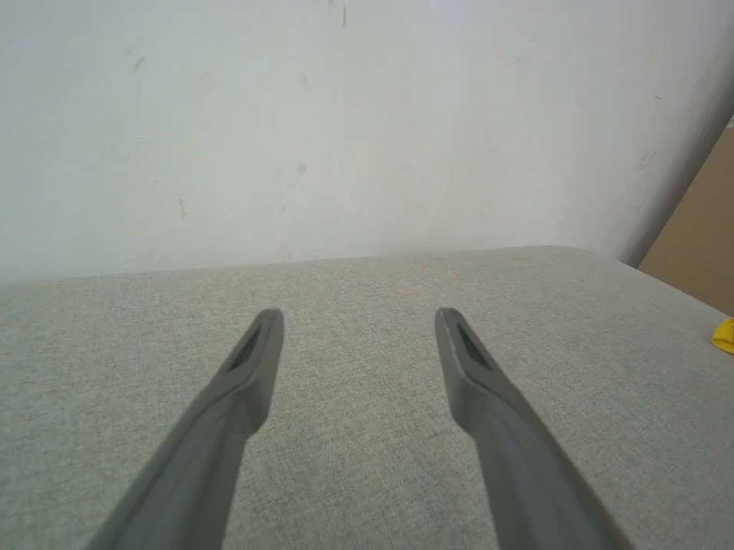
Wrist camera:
Input: How far is the white wall at <267, 114> from the spot at pixel <607, 118>? (in centimeters)
Output: roughly 56.4cm
Input: Estimate the real-world distance between the spot at pixel <405, 436> and the spot at pixel <596, 171>. (in centimeters)
Output: roughly 69.9cm
Input: Guess how far the white wall at <267, 114> is from the lens. (in centimeters)
Output: roughly 37.8cm
Input: How far back from the lens is the spot at pixel <405, 436>? (in centimeters)
Output: roughly 17.2cm
